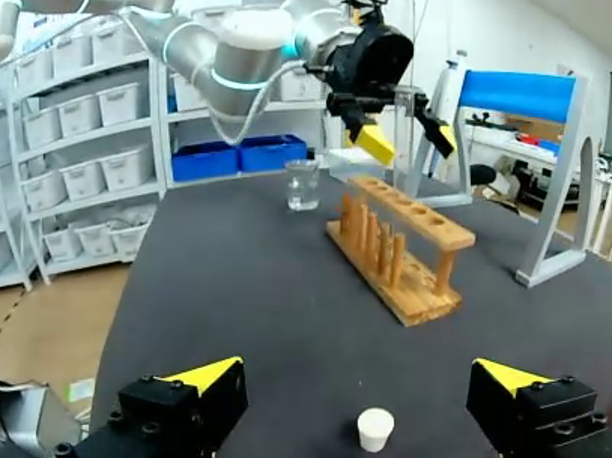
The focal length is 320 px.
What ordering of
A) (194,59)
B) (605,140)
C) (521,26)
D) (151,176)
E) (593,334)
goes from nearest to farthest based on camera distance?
(593,334) < (194,59) < (151,176) < (521,26) < (605,140)

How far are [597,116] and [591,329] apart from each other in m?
5.863

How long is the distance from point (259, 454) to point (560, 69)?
4.957 metres

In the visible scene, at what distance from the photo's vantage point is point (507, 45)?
2.610m

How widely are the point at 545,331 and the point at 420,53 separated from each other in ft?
9.616

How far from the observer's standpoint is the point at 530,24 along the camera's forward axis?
8.345ft

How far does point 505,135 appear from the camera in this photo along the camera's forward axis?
1966 mm

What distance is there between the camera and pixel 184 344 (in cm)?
26.9

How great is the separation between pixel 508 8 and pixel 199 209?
394.9cm

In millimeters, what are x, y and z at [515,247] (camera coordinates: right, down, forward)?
(314, 23, 405)

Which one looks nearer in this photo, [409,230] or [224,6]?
[409,230]

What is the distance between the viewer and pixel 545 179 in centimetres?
259.9

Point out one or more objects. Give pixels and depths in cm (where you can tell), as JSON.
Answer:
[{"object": "stopper", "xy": [376, 427], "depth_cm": 15.6}, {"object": "glass beaker", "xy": [304, 185]}]

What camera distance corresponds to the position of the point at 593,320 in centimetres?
23.1

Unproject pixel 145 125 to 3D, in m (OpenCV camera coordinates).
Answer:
(-1.006, -0.637, 1.701)

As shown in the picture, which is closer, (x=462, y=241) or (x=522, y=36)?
(x=462, y=241)

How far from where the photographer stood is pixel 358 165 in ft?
2.352

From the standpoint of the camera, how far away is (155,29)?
0.510 metres
